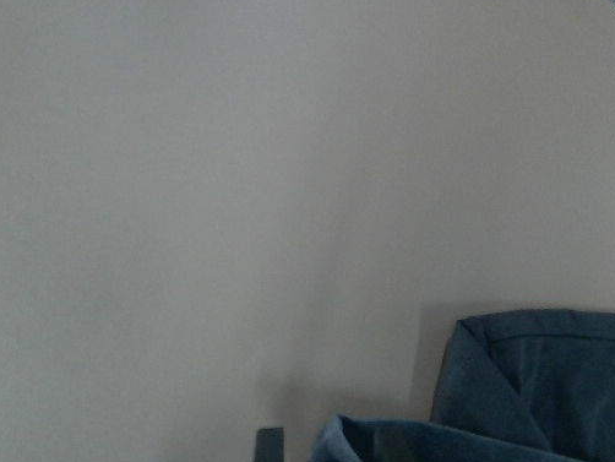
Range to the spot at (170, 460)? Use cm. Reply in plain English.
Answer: Close to 18 cm.
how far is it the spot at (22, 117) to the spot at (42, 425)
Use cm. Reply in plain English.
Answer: It comes to 10 cm.
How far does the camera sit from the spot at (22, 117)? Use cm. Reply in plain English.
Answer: It's 20 cm away.
